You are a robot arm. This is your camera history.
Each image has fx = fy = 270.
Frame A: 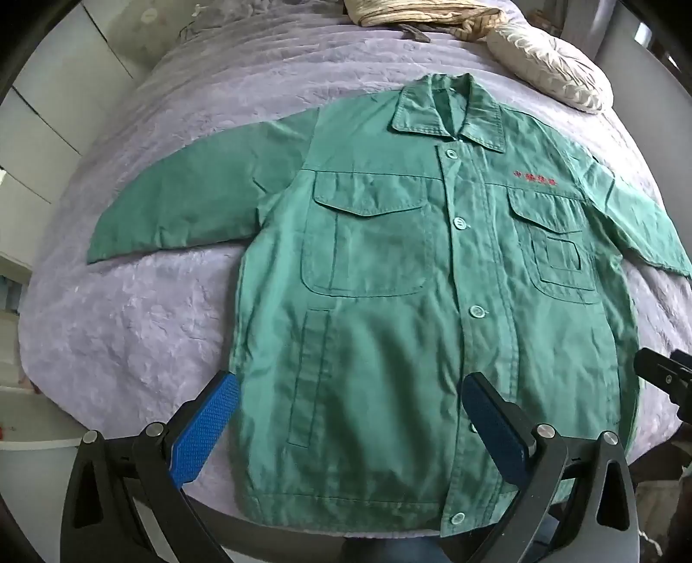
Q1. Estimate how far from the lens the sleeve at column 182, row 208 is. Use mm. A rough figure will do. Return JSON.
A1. {"estimate_mm": 304}

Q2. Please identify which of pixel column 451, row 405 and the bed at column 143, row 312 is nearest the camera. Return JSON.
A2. {"estimate": "pixel column 451, row 405"}

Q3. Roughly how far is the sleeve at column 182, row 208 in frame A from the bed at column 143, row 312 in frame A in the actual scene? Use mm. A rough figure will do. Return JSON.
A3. {"estimate_mm": 154}

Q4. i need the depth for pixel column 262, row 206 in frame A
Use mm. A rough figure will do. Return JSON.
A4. {"estimate_mm": 304}

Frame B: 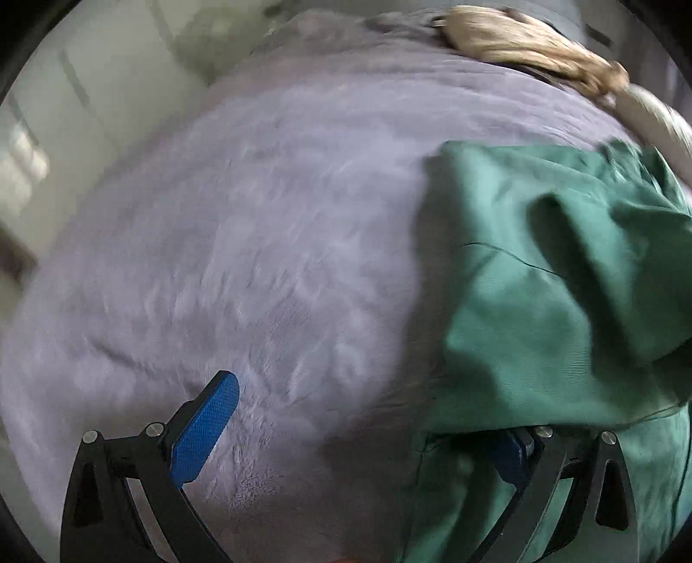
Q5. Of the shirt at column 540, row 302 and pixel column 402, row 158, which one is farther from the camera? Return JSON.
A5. {"estimate": "pixel column 402, row 158"}

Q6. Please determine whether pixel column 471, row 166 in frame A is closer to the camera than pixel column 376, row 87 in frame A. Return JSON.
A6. {"estimate": true}

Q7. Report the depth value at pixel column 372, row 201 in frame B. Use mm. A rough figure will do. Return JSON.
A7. {"estimate_mm": 176}

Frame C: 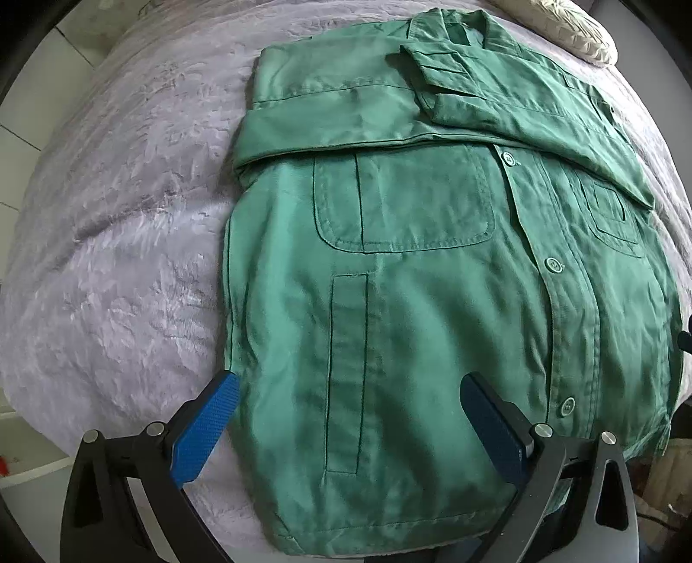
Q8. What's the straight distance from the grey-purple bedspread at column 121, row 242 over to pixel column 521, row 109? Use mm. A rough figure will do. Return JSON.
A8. {"estimate_mm": 455}

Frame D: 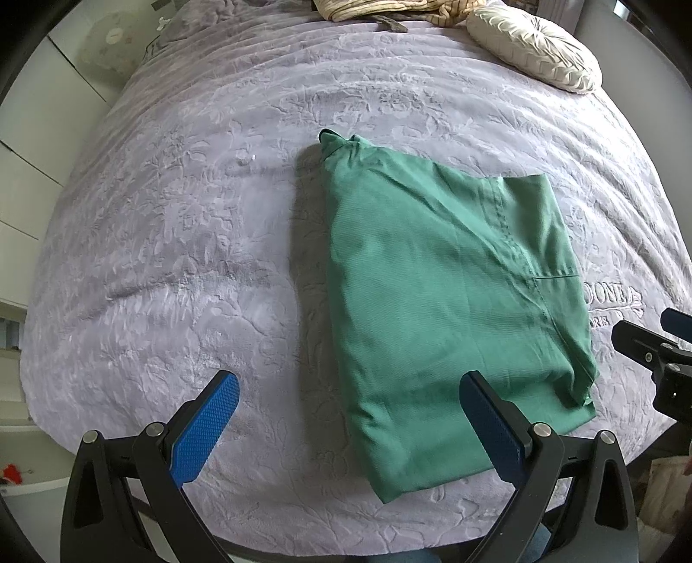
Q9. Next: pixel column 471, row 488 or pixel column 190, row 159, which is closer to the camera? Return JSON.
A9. {"estimate": "pixel column 471, row 488"}

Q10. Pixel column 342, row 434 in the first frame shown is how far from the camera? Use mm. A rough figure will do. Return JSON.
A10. {"estimate_mm": 218}

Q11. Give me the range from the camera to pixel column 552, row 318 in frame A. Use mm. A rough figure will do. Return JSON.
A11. {"estimate_mm": 215}

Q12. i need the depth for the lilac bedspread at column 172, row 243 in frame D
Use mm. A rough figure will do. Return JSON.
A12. {"estimate_mm": 312}

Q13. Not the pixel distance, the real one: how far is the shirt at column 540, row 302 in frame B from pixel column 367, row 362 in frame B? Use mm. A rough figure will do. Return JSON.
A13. {"estimate_mm": 85}

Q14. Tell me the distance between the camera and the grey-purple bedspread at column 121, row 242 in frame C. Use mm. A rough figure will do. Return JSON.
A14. {"estimate_mm": 207}

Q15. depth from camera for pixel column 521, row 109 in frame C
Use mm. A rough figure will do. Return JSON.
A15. {"estimate_mm": 190}

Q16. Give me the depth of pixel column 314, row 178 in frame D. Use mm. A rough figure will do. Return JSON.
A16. {"estimate_mm": 321}

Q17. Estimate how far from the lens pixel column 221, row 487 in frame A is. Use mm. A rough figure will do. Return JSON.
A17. {"estimate_mm": 219}

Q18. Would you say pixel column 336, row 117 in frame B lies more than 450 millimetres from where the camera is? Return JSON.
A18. {"estimate": false}

